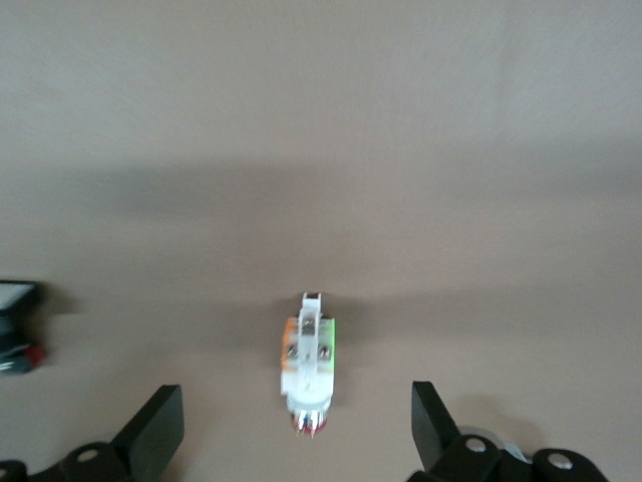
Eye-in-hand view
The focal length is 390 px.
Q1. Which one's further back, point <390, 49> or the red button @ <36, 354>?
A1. red button @ <36, 354>

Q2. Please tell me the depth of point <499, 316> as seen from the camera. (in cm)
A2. 24.4

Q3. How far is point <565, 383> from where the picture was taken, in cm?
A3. 25.7

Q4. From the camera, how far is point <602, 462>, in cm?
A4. 27.5

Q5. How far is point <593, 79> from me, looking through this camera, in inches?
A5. 7.9

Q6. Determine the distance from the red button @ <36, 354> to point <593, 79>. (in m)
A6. 0.374

